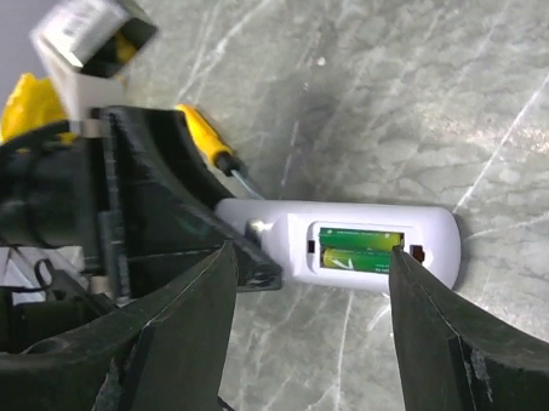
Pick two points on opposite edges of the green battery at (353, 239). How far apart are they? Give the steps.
Physical size ≈ 4.2 cm
Edge pixels: (318, 237), (401, 243)
Size in pixels = sqrt((401 - 318)^2 + (243 - 237)^2) = 83 px
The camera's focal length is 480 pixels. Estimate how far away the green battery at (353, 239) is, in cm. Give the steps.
Distance = focal length * physical size / size in pixels = 480 * 4.2 / 83 = 24.3 cm
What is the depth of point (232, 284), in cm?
14.2
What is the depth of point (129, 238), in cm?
22.6
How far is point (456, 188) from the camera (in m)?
0.25
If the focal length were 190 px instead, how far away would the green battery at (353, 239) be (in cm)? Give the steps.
Distance = focal length * physical size / size in pixels = 190 * 4.2 / 83 = 9.6 cm
